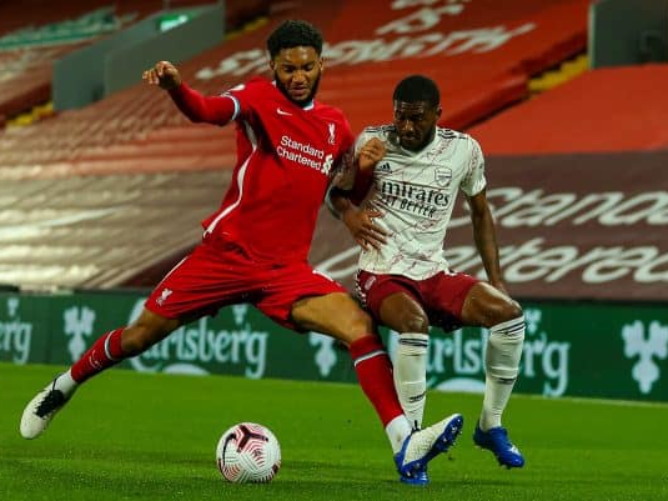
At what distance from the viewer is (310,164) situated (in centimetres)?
1284

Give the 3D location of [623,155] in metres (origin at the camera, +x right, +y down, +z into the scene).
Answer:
(2.89, -0.95, 31.85)

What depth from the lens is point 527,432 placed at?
18471mm

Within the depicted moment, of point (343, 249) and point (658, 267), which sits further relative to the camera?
point (343, 249)

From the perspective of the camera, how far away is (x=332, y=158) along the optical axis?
42.8 ft

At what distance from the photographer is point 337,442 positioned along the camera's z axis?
16438mm

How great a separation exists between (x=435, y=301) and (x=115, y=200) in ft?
93.0

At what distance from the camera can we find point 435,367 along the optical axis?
25939mm

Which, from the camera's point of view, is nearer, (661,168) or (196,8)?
(661,168)

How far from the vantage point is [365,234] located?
13461 millimetres

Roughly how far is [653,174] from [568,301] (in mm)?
5870

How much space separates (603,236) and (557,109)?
8.26 metres

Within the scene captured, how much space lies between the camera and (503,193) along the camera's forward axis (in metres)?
32.0

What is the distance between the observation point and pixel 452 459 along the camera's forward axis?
14665mm

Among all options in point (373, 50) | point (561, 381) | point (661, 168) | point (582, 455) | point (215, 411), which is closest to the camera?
point (582, 455)

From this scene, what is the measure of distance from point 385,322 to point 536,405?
395 inches

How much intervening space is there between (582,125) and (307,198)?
22.4 m

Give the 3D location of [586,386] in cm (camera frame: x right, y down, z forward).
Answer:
(192, 103, 2424)

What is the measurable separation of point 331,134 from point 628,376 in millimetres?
11146

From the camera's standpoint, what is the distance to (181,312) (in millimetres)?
13131

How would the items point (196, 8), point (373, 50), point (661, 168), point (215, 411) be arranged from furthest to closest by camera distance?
1. point (196, 8)
2. point (373, 50)
3. point (661, 168)
4. point (215, 411)

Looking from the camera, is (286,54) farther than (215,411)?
No

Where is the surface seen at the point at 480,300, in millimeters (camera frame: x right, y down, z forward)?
(593, 203, 12954)
